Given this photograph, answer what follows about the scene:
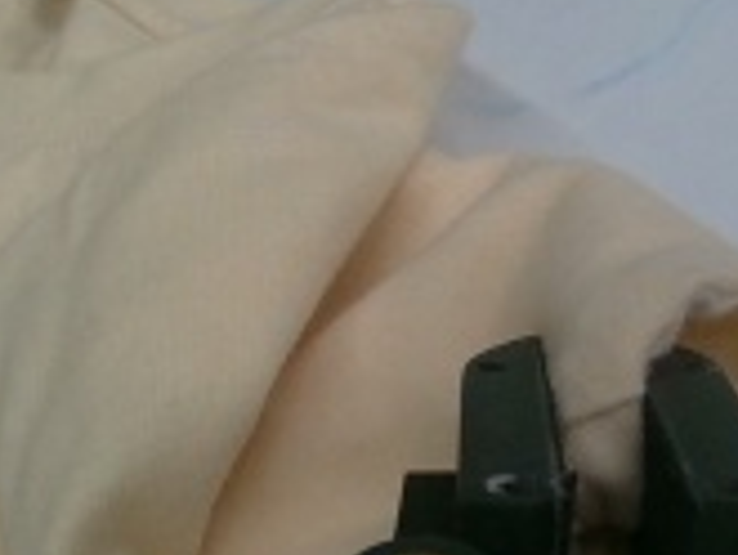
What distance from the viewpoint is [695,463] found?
0.075m

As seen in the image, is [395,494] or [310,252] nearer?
[395,494]

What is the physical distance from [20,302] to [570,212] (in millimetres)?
93

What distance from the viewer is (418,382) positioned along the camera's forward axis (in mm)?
119

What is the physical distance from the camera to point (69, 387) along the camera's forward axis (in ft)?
0.458

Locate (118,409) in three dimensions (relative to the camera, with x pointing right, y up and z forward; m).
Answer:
(-0.032, -0.017, 0.129)

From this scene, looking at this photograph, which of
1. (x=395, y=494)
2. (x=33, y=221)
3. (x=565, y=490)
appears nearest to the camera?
(x=565, y=490)

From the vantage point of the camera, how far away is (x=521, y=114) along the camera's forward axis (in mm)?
187

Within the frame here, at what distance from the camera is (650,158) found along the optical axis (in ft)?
0.560

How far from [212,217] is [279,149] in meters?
0.018

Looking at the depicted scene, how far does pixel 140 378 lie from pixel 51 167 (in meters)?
0.082

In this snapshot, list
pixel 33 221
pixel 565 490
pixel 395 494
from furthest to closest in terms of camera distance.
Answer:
pixel 33 221 > pixel 395 494 > pixel 565 490

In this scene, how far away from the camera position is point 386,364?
0.401 ft

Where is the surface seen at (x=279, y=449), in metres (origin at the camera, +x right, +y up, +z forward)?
(-0.011, -0.021, 0.119)

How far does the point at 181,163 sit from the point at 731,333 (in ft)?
0.334

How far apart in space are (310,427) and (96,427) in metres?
0.029

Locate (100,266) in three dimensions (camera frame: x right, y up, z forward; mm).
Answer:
(-42, 1, 161)

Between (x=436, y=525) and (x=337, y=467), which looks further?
(x=337, y=467)

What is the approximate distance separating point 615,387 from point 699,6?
123mm

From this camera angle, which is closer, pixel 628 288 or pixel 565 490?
pixel 565 490

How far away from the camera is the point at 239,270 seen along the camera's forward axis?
0.484 feet

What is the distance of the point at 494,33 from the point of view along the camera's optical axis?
20.5 cm

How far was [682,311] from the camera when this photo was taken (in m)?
0.106
